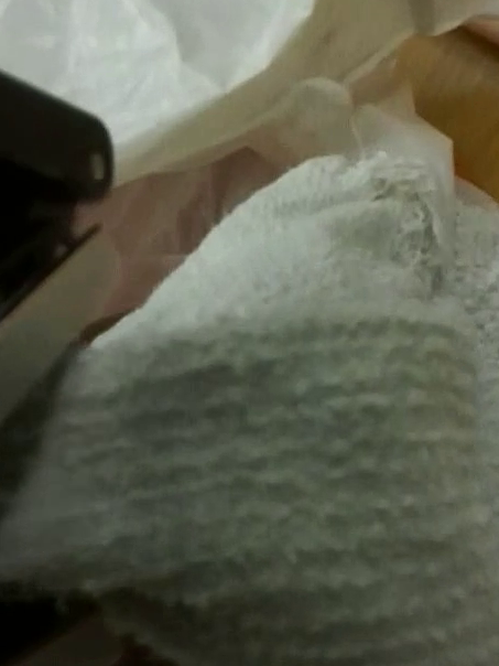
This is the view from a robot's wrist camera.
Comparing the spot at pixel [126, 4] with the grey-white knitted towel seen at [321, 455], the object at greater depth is the spot at pixel [126, 4].
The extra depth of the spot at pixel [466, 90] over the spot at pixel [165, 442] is 0.177 m.
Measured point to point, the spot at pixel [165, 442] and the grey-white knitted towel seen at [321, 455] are 0.022 m apart.
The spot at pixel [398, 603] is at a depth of 0.107 m.
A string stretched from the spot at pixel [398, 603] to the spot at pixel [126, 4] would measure 0.183 m.
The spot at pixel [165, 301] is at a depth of 0.118 m.
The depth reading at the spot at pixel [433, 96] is 0.297 m.
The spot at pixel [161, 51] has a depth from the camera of 0.217 m.
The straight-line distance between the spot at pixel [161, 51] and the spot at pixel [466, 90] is 0.124 m.
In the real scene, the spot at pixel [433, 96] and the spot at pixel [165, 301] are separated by 0.212 m, point to point.
